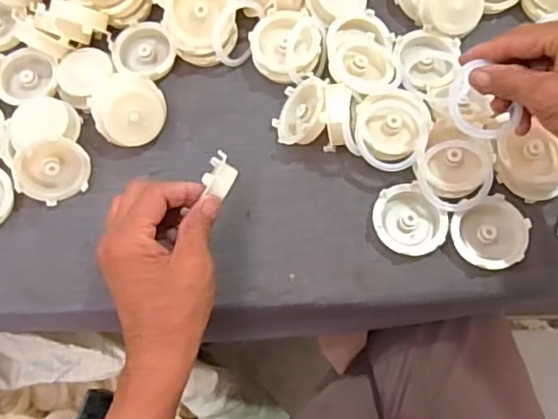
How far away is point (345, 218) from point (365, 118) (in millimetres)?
83

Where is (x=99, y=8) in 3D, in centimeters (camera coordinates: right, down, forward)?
(-15.9, -17.8, 51.8)

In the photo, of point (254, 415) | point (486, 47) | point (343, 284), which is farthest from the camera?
point (254, 415)

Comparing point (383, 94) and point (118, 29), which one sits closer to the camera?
point (383, 94)

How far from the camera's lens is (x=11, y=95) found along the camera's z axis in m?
0.526

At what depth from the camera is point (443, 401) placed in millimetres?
534

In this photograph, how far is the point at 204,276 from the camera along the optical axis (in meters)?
0.378

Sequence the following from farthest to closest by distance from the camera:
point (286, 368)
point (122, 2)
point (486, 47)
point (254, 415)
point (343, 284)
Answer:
1. point (286, 368)
2. point (254, 415)
3. point (122, 2)
4. point (343, 284)
5. point (486, 47)

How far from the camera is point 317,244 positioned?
472 mm

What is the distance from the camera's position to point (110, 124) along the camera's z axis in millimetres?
477

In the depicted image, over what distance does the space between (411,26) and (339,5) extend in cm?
7.2

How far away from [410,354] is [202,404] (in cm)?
24.6

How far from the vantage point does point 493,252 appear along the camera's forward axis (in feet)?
1.536

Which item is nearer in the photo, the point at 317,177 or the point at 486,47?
the point at 486,47

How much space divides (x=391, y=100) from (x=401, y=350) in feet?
0.792

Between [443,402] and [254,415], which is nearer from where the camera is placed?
[443,402]

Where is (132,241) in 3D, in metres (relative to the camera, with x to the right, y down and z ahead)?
(-0.093, 0.020, 0.371)

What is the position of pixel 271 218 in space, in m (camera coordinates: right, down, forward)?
(-0.006, 0.008, 0.478)

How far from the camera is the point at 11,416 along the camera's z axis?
26.94 inches

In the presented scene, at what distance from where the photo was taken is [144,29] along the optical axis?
0.533 m

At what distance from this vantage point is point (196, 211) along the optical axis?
0.409 m

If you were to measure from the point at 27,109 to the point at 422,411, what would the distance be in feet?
1.456

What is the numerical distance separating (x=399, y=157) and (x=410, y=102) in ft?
0.155
